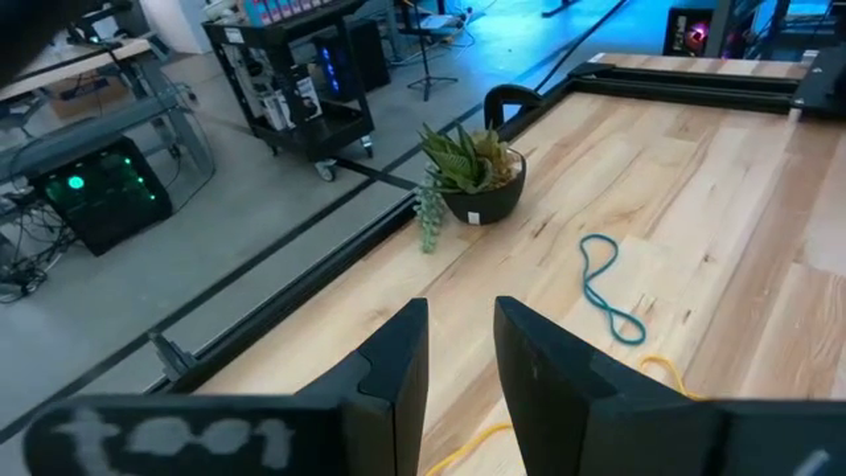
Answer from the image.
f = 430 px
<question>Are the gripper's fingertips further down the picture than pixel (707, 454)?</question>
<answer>No.</answer>
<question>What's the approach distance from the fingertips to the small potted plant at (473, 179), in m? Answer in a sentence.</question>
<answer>For the fingertips to be even with the small potted plant at (473, 179), the arm must advance 0.343 m.</answer>
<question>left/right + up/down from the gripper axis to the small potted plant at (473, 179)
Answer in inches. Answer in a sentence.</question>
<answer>The alignment correction needed for the small potted plant at (473, 179) in the gripper frame is 1.5 in to the right and 1.4 in down.</answer>
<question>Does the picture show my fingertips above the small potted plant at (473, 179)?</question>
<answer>No.</answer>
